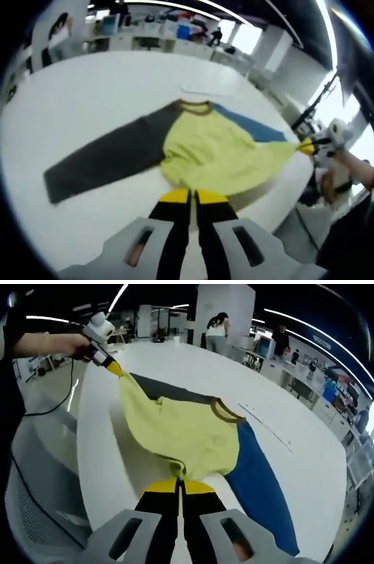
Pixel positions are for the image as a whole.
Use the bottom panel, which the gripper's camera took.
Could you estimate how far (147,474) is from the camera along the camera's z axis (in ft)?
0.83

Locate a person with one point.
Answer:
(219, 330)

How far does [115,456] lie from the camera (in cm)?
27.1

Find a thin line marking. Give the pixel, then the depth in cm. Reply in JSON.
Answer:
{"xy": [254, 417], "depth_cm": 45.1}

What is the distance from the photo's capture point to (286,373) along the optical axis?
1768 millimetres

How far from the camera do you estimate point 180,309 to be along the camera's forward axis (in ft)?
13.15

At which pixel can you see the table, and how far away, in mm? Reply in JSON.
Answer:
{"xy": [270, 402], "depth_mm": 560}

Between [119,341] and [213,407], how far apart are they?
5.55 meters

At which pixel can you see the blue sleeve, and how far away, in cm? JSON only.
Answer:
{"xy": [258, 489], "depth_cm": 24.4}

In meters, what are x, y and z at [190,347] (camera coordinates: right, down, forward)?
(0.045, -0.824, 1.260)

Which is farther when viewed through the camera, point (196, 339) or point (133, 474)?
point (196, 339)

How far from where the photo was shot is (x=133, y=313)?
12.526 feet

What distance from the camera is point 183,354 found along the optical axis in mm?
992

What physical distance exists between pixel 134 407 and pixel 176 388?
0.26 meters

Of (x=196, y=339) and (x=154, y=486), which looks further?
(x=196, y=339)

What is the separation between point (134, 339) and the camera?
177.77 inches

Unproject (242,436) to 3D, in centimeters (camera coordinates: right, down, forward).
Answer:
(16.0, 3.7, 36.0)

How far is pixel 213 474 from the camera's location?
0.896 ft

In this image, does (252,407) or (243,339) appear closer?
(252,407)

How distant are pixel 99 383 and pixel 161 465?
0.52 meters

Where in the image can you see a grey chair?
(41,496)

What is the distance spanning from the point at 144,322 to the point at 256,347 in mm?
4913
